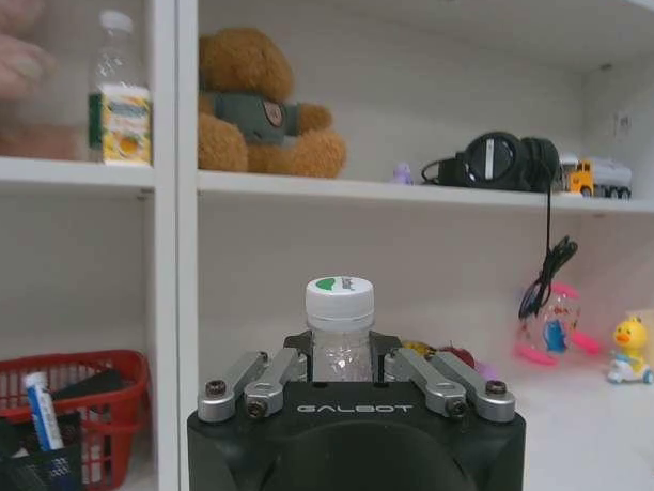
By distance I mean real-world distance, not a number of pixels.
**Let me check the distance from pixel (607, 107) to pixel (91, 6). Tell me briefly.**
Roughly 105.8 centimetres in a straight line.

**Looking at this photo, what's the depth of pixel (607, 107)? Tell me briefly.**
Around 97.8 centimetres.

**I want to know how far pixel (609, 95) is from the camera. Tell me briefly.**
Depth: 97.6 centimetres.

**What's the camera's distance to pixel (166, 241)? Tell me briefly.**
Pixel (166, 241) sits about 39.1 centimetres away.

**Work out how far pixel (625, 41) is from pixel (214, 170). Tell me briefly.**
About 89.0 centimetres.

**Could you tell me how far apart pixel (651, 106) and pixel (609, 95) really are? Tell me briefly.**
Somewhere around 9.8 centimetres.

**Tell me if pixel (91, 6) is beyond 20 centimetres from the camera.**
yes

